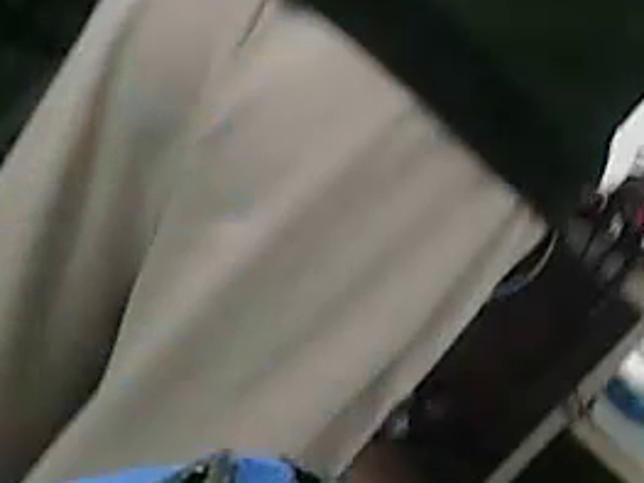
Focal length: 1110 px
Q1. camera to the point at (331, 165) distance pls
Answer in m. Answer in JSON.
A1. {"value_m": 0.602}

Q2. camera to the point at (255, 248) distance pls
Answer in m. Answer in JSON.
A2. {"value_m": 0.611}

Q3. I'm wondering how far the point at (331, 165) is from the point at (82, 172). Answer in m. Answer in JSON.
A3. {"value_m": 0.160}

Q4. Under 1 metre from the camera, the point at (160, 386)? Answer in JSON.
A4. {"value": true}

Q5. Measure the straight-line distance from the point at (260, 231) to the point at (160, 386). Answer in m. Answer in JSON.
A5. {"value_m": 0.111}

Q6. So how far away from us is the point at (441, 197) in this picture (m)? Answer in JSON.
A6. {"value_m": 0.625}

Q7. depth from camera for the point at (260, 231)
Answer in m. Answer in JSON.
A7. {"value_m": 0.611}

